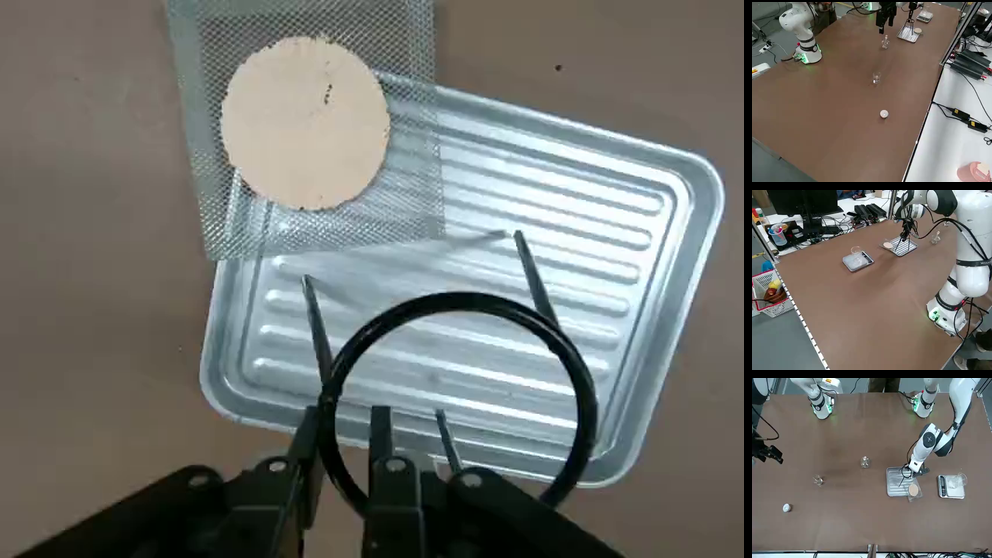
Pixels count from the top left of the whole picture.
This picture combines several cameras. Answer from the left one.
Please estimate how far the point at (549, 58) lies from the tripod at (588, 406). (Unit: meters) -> 0.190m or so.
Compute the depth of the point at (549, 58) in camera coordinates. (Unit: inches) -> 9.4in, roughly.
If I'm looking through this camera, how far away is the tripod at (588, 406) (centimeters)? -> I'd estimate 13.9cm.
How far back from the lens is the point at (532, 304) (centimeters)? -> It's roughly 25.9cm from the lens.
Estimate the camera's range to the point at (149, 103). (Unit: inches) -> Roughly 9.3in from the viewpoint.
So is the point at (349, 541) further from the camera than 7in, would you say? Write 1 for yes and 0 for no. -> 1
